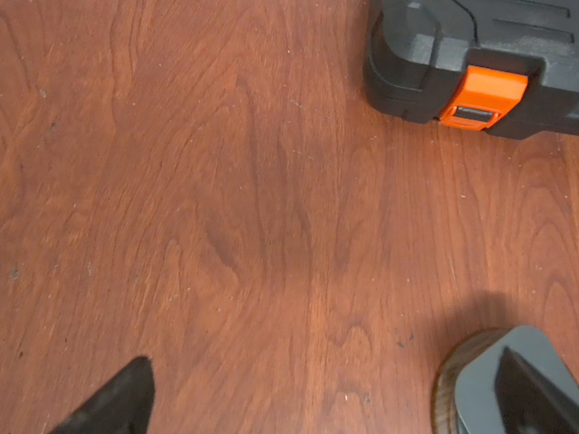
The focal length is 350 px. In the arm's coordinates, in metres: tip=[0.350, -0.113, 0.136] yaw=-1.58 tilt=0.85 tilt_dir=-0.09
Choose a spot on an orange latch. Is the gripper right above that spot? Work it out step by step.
Orange latch: at (489, 94)
Going straight down, the gripper lands at: (309, 337)
Offset right in the picture ~ 0.104 m
Offset up in the picture ~ 0.127 m
Picture right, in the arm's axes = (cos(yaw), sin(yaw)) = (cos(-1.58), sin(-1.58)) = (-0.009, -1.000)
Picture up, in the arm's axes = (-sin(yaw), cos(yaw)) = (1.000, -0.009)
Move = offset right * picture right + offset up * picture up = 0.104 * (-0.009, -1.000) + 0.127 * (1.000, -0.009) = (0.126, -0.105) m
New position = tip + move = (0.350, -0.113) + (0.126, -0.105) = (0.476, -0.218) m
Distance to move = sqrt(0.126**2 + (-0.105)**2) = 0.164 m
Lined up (within 0.02 m)? 0.164 >= 0.02, so no
